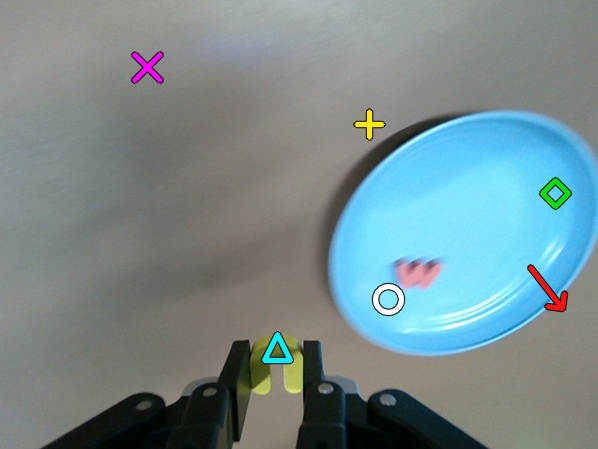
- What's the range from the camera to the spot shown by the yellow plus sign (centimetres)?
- approx. 23.4 cm
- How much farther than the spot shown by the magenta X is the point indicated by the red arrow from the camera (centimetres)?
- approx. 11.9 cm
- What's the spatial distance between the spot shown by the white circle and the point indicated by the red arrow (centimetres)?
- approx. 17.3 cm
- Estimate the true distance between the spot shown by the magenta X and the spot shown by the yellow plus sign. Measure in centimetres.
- approx. 13.7 cm
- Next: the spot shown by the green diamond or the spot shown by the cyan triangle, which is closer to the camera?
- the spot shown by the cyan triangle
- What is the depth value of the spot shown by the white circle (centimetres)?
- approx. 29.1 cm
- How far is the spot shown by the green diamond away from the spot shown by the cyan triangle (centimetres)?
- approx. 23.8 cm
